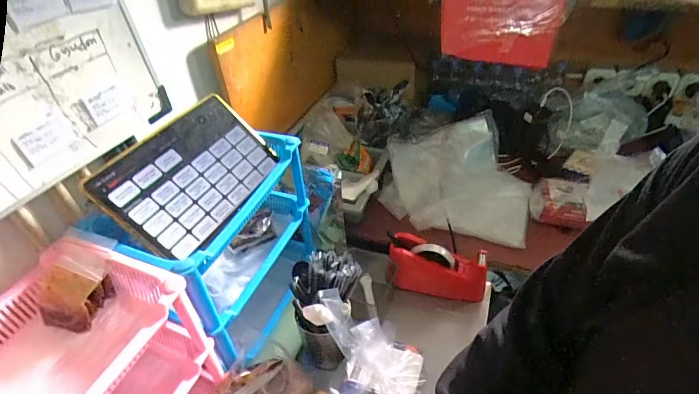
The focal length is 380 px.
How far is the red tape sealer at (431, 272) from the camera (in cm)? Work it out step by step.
Endpoints: (389, 256), (486, 277)
True size ≈ 20.5 cm
Size in pixels = √((486 − 389)² + (277 − 256)²) = 99 px
Depth = focal length × true size ÷ size in pixels = 380 × 20.5 ÷ 99 = 78.7 cm
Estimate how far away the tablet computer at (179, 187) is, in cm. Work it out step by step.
Endpoints: (125, 230), (240, 116)
True size ≈ 24.5 cm
Size in pixels = √((240 − 125)² + (230 − 116)²) = 162 px
Depth = focal length × true size ÷ size in pixels = 380 × 24.5 ÷ 162 = 57.5 cm
